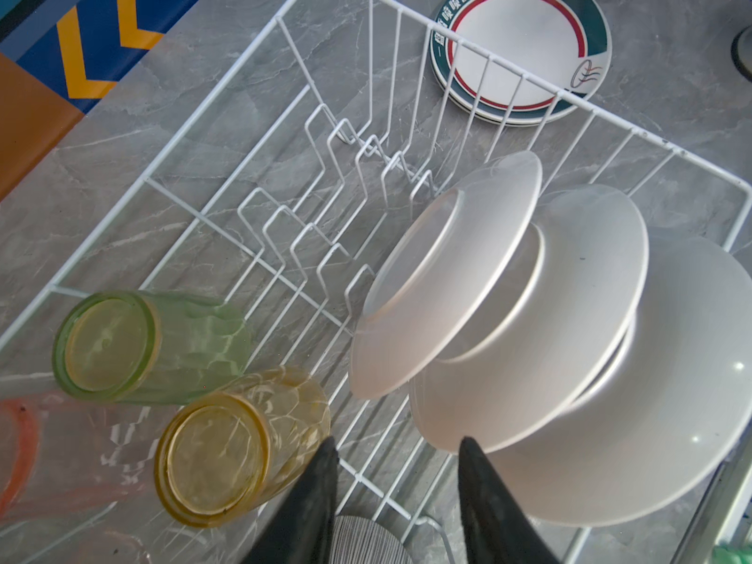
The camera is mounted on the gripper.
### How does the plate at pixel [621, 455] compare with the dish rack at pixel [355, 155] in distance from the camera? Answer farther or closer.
closer

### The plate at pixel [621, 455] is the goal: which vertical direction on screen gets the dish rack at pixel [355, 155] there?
down

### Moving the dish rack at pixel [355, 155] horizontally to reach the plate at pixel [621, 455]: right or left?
right

